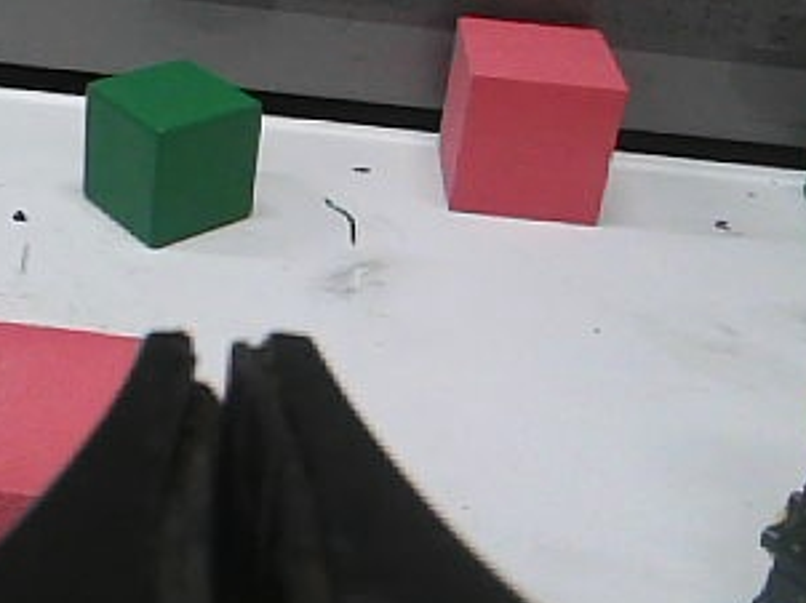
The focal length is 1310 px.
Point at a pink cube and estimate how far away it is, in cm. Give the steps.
Position in the image: (535, 108)
Edges: (521, 218), (545, 24)
Size in the image = √((545 − 521)² + (218 − 24)²) = 195 px
Real size ≈ 8.1 cm
Distance from the camera = focal length × real size ÷ size in the image = 1310 × 8.1 ÷ 195 = 54.4 cm
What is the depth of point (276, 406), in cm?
10.5
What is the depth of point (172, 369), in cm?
11.2
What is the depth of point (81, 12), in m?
0.576
